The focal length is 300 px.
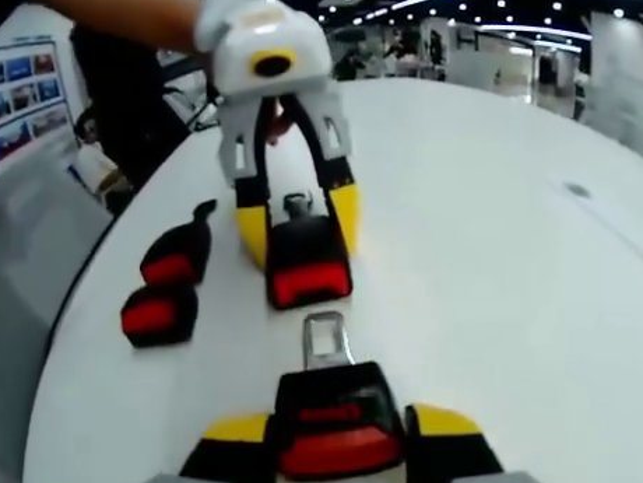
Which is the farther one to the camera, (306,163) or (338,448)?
(306,163)

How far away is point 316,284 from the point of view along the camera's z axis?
0.17m

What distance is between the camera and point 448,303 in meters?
0.17

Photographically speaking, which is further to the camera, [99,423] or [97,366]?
[97,366]

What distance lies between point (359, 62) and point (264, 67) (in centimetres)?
540.4

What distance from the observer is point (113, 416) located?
0.13m

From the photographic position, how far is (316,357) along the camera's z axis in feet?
0.48

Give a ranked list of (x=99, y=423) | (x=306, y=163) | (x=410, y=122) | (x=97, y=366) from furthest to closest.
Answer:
(x=410, y=122)
(x=306, y=163)
(x=97, y=366)
(x=99, y=423)

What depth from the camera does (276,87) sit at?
0.582 ft

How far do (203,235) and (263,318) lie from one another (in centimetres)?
10.5

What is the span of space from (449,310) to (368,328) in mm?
51

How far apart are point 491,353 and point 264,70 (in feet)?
0.68

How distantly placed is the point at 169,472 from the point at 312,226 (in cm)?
17.7

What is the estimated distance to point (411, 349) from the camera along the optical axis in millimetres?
145

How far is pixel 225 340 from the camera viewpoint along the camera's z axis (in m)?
0.17

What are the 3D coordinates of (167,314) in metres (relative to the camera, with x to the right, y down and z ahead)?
(-0.094, 0.041, 0.157)

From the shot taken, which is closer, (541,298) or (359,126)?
(541,298)

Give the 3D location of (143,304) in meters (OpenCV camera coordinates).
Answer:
(-0.113, 0.036, 0.160)

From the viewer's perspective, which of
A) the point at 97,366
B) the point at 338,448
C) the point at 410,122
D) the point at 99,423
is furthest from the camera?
the point at 410,122

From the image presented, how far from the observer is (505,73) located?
3.78 meters

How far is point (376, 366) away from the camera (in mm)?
116

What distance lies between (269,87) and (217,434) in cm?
19.1

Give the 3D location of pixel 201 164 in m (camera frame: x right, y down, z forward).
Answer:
(-0.220, -0.148, 0.507)
